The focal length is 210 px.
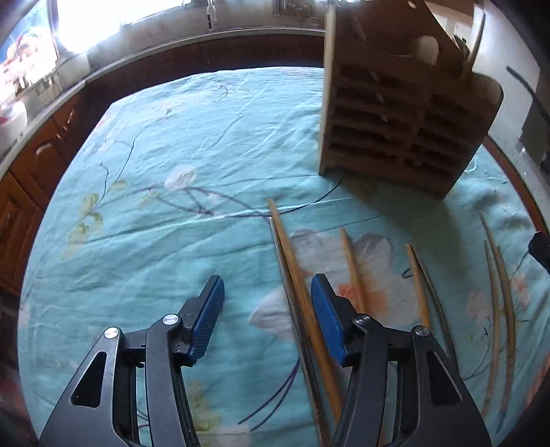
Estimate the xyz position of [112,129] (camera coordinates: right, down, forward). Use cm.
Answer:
(-24.0, -15.2, 24.7)

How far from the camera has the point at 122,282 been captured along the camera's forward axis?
0.396 ft

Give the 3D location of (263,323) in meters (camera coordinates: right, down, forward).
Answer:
(-0.001, 0.054, 0.109)

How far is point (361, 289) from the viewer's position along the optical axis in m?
0.12

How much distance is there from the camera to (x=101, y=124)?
0.880 ft

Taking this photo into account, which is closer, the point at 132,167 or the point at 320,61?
the point at 132,167

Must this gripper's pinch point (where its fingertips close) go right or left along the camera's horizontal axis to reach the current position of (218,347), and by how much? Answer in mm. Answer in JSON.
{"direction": "left", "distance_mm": 25}

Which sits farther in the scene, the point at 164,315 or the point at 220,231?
the point at 220,231

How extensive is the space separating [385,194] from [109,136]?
1.186 feet

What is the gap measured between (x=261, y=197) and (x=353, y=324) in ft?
0.36

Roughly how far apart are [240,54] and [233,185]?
3.395 ft

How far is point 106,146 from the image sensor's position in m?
0.22

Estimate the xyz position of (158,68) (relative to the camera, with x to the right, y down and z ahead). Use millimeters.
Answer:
(-540, -798, 759)

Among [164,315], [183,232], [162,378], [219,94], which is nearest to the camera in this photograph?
[162,378]

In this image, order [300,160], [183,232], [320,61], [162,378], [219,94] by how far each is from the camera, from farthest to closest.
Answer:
[320,61] → [219,94] → [300,160] → [183,232] → [162,378]

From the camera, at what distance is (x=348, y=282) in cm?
12.0

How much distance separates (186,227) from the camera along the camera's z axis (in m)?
0.14

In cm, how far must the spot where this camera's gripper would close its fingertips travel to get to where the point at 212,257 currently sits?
3.6

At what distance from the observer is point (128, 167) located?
0.19 metres

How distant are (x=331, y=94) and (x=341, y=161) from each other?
58 millimetres

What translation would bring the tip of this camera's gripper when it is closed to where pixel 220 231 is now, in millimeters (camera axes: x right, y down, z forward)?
(-30, -31, 11)

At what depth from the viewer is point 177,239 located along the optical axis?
5.49 inches

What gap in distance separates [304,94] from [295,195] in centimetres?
20.3

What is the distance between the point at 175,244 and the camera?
13.7 centimetres

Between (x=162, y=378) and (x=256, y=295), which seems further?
(x=256, y=295)

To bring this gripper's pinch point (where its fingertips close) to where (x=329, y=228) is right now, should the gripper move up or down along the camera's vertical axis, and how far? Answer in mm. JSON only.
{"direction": "up", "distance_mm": 33}

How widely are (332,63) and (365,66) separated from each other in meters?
0.02
